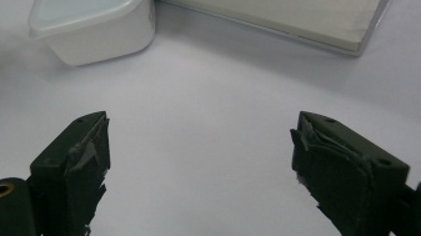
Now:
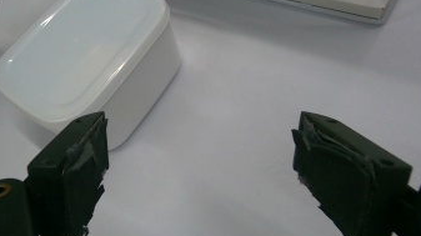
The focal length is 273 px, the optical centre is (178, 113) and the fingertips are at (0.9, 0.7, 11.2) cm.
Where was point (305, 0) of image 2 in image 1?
[292, 32]
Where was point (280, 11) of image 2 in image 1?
[270, 40]
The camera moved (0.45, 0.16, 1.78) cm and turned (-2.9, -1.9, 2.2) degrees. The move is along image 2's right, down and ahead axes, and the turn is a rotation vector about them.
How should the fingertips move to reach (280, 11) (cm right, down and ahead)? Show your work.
Match in image 1: (270, 40)
Lens distortion: small
With the camera's turn undone = (270, 40) rotated by (2.9, 1.9, -2.2) degrees = (278, 20)
Disparity in y = 20 - 11 = 9 px, too small to triangulate
Depth ≈ 24.4 cm
Right of the camera = (x - centre x) * depth / focal length = (280 - 178) * 24.4 / 273 = 9.1 cm
Down from the camera = (y - centre y) * depth / focal length = (11 - 113) * 24.4 / 273 = -9.1 cm
From the fingertips = (right, down, depth) - fingertips = (9.1, -9.1, 24.4) - (0.9, 0.7, 11.2) = (8.2, -9.8, 13.2) cm
Between the fingers? no
